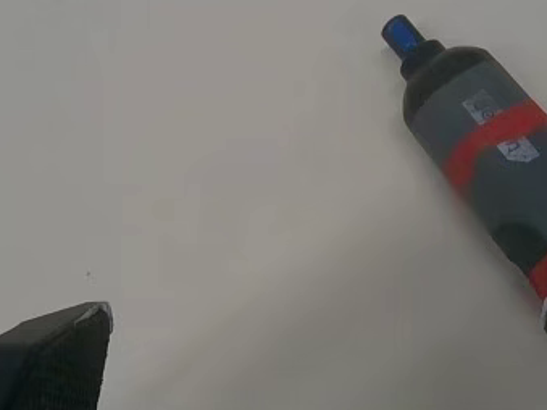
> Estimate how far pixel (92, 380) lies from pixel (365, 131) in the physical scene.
About 14.4 cm.
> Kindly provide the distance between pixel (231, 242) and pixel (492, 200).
About 8.5 cm.
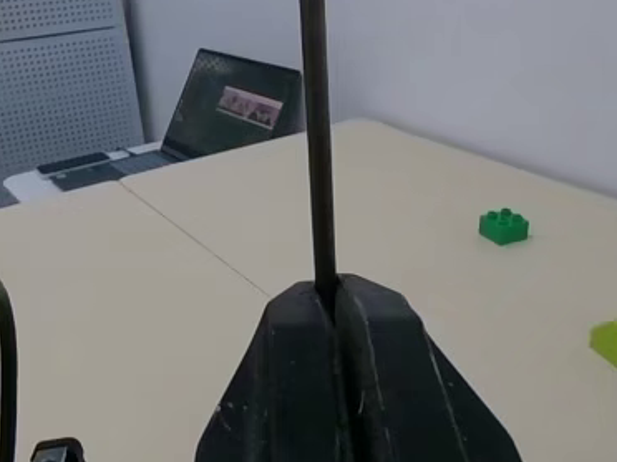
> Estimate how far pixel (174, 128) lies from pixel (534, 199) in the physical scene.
About 77.9 cm.
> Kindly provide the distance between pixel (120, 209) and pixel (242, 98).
About 48.6 cm.
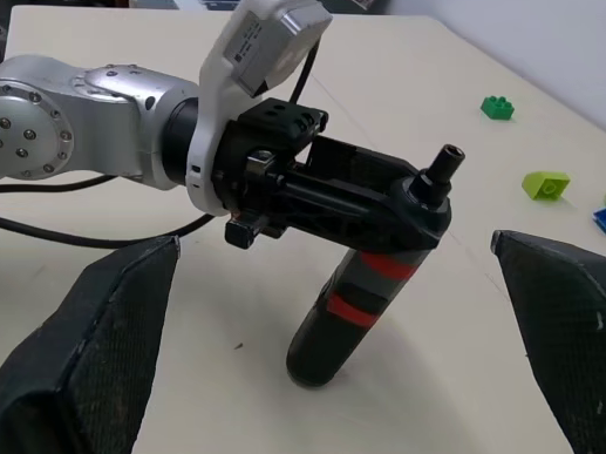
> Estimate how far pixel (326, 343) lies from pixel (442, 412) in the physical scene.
About 10.1 cm.
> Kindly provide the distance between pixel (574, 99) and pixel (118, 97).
About 74.0 cm.
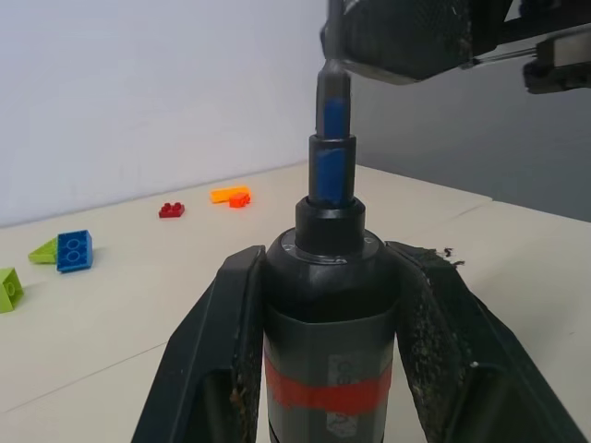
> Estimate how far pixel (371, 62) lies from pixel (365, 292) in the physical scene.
About 4.6 cm.
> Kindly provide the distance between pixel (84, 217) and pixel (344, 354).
About 58.6 cm.
